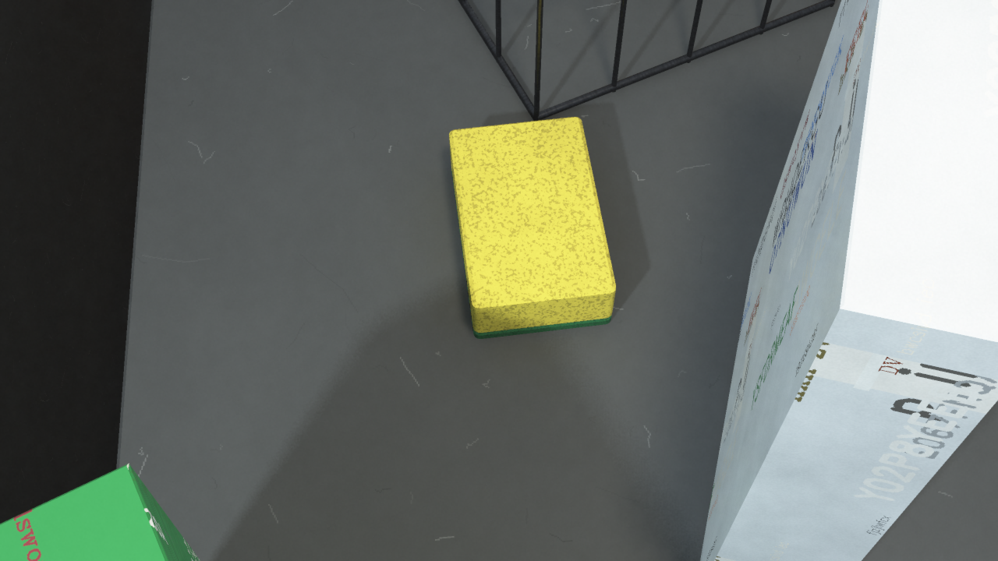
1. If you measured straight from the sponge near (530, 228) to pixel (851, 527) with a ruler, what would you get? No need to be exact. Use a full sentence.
The vector from the sponge near (530, 228) to pixel (851, 527) has a length of 25 cm.
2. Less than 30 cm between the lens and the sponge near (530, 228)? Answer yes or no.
no
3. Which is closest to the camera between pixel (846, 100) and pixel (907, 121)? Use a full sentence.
Comparing pixel (846, 100) and pixel (907, 121), the smaller distance from the camera belongs to pixel (907, 121).
